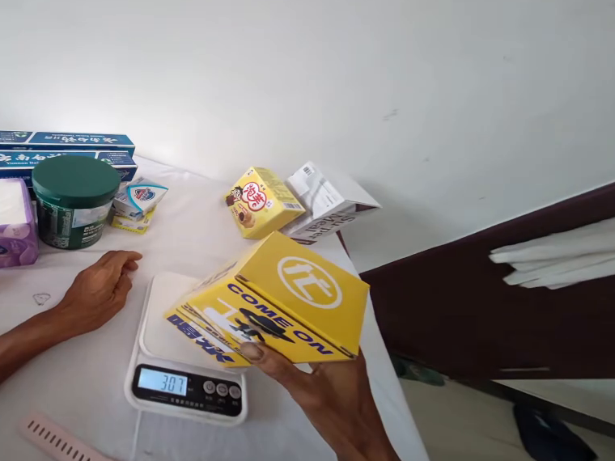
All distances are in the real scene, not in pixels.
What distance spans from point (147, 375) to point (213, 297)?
15.0 centimetres

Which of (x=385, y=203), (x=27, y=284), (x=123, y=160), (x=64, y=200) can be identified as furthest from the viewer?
(x=385, y=203)

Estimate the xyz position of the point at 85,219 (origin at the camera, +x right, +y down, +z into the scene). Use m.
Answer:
(-0.232, -0.013, 0.238)

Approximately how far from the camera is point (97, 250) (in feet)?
1.023

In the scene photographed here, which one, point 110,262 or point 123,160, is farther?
point 123,160

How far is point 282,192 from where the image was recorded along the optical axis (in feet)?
1.694

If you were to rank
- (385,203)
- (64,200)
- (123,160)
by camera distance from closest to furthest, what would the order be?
(64,200)
(123,160)
(385,203)

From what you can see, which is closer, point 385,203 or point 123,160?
point 123,160

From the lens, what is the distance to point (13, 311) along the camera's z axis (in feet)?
0.624

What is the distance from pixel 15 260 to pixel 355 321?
357 millimetres

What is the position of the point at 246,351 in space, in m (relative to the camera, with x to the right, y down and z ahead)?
(-0.043, 0.132, 0.236)

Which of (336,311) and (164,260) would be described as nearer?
(336,311)

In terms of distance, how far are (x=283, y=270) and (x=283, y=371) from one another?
10.1cm

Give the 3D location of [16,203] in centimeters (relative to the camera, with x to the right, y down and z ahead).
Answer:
(-27.5, -3.3, 17.1)

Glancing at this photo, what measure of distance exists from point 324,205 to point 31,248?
46.0cm

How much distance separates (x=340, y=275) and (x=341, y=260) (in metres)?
0.382

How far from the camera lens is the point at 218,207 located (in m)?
0.550

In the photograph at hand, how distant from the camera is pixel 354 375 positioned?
0.917 feet

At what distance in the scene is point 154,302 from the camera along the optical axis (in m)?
0.293

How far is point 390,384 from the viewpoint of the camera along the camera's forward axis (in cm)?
50.3

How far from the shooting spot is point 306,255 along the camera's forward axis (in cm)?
28.2

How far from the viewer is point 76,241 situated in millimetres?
270

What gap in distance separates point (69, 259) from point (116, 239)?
3.42 inches
